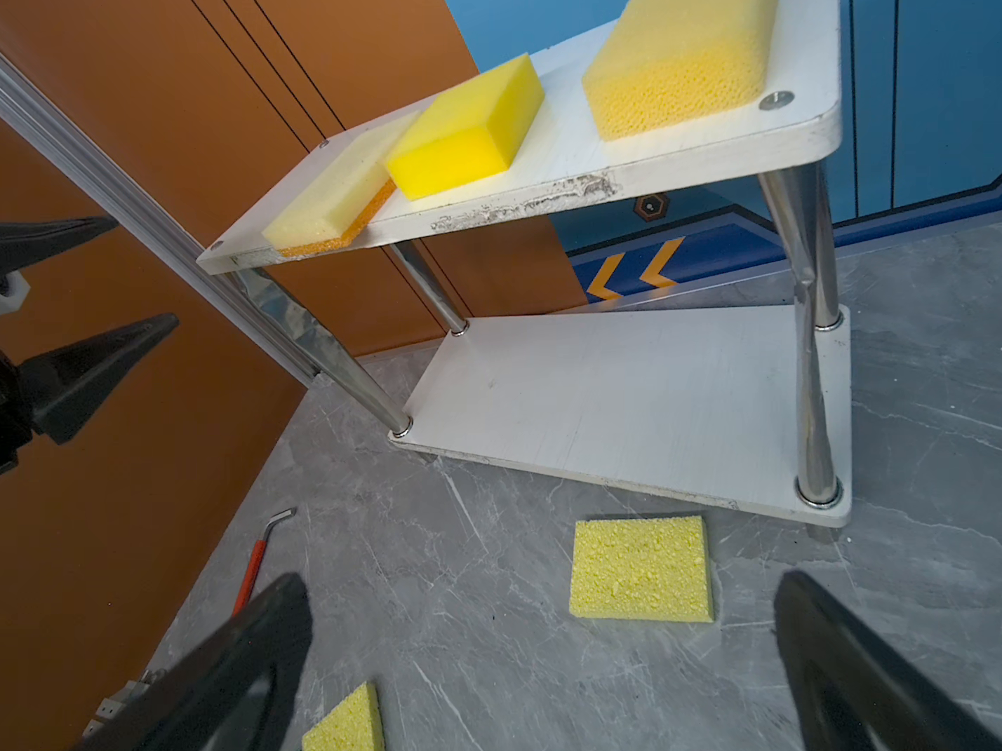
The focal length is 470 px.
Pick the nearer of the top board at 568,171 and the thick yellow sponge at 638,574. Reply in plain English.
Of the thick yellow sponge at 638,574 and the top board at 568,171, the one nearer the lens is the top board.
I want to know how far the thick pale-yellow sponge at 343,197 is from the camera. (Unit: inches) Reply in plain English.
From the viewpoint of this photo, the thick pale-yellow sponge at 343,197 is 11.4 in away.
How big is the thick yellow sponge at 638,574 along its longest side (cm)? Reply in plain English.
The physical length of the thick yellow sponge at 638,574 comes to roughly 12.2 cm.
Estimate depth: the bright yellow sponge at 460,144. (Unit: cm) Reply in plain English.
The range from the camera to the bright yellow sponge at 460,144 is 24.7 cm.
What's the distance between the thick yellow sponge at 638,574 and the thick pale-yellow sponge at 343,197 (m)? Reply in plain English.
The straight-line distance between the thick yellow sponge at 638,574 and the thick pale-yellow sponge at 343,197 is 0.371 m.
